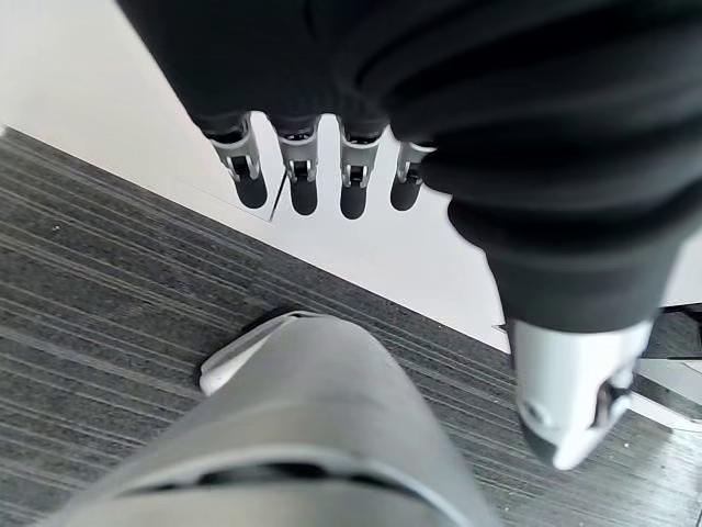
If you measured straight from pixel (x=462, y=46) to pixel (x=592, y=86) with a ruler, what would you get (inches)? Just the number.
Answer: 0.7
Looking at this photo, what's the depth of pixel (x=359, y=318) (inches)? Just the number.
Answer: 24.9
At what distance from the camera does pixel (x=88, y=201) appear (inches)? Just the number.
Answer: 20.9
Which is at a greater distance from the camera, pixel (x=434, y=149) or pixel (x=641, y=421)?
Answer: pixel (x=641, y=421)
